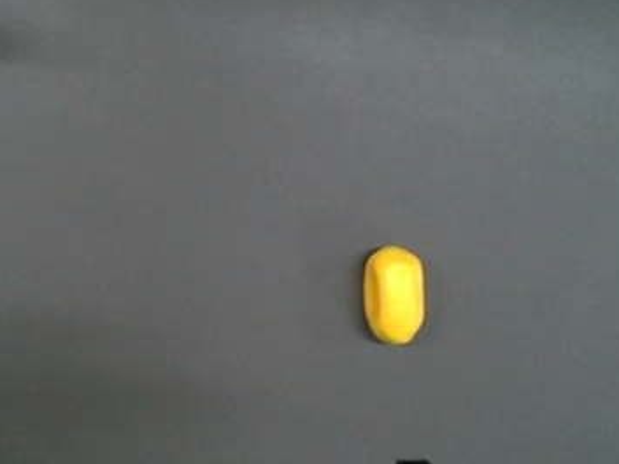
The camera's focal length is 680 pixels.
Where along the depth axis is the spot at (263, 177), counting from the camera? 57.1 cm
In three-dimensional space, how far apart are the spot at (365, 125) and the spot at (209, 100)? 13.1 cm
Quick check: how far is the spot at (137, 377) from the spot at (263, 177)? 20.9 cm
